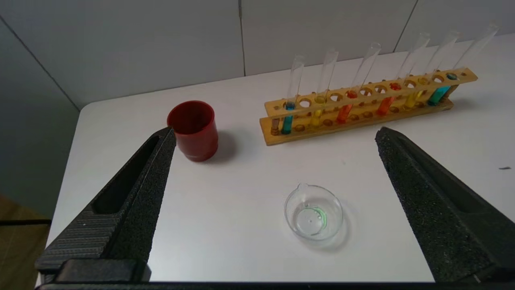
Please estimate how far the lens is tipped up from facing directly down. 35°
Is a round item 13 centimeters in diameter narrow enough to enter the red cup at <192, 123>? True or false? false
